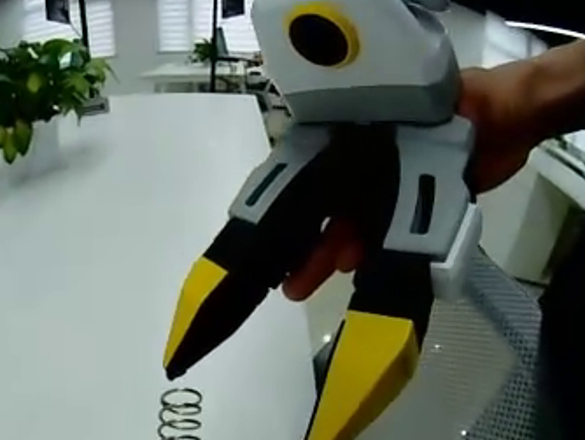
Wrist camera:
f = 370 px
[request] How much distance separates the camera from pixel (112, 27) in centimetres? Roughly is fine.
[reply] 466 cm
[request] how far away is pixel (100, 155) from the camera in this shot
[centimetres] Roughly is fine.
[reply] 80 cm
[request] Which is the far one, pixel (98, 293) or pixel (438, 198)?
[reply] Pixel (98, 293)
[request] Estimate how far from the lens pixel (51, 4) is. [centimetres] Roughly is fine.
[reply] 145 cm
[request] Is pixel (88, 111) in excess of 300 cm from the lens?
[reply] No
[request] What's the distance to pixel (140, 21) from the camera position in centimetres? Roughly is fine.
[reply] 471 cm
[request] Q: distance between pixel (112, 27) and pixel (140, 21) in centimetres? Roughly is fine.
[reply] 44 cm
